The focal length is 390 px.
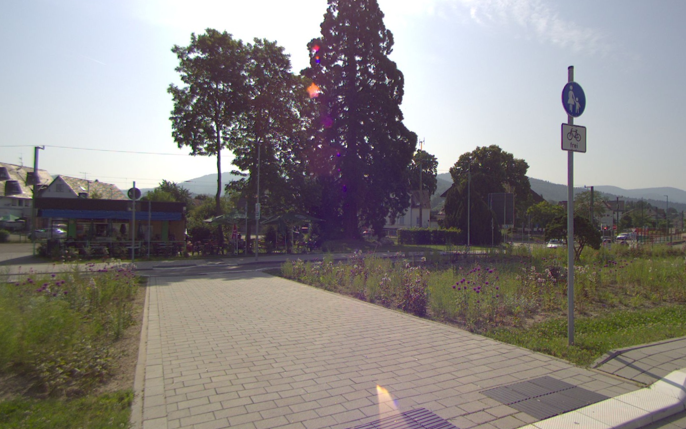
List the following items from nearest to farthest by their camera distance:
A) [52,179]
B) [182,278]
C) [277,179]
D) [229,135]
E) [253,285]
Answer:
1. [253,285]
2. [182,278]
3. [277,179]
4. [229,135]
5. [52,179]

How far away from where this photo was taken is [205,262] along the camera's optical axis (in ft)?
65.7

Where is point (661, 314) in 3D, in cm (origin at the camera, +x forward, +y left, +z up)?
(694, -571, -171)

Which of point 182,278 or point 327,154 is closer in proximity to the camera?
point 182,278

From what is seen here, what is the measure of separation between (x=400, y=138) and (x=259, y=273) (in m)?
30.5

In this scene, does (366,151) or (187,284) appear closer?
(187,284)

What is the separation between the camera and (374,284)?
9.06 meters

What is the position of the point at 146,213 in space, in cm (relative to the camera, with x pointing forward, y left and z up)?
(2668, 1320, 5)

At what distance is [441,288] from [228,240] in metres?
22.9

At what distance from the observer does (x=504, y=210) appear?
51.8 m

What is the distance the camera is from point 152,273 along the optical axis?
13950 mm

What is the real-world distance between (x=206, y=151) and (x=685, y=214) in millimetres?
29894

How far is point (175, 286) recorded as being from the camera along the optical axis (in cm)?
1045

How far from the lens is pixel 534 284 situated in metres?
9.12

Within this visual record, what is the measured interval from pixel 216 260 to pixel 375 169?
914 inches

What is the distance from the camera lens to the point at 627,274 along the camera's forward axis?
450 inches

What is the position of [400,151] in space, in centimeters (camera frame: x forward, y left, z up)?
(4163, -609, 641)

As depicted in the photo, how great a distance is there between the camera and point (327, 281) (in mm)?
11446

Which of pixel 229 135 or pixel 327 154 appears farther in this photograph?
pixel 327 154

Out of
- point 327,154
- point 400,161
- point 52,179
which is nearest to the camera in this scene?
point 327,154

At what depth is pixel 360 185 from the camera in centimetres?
3904

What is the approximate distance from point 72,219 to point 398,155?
28615mm

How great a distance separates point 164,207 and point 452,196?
34.9m
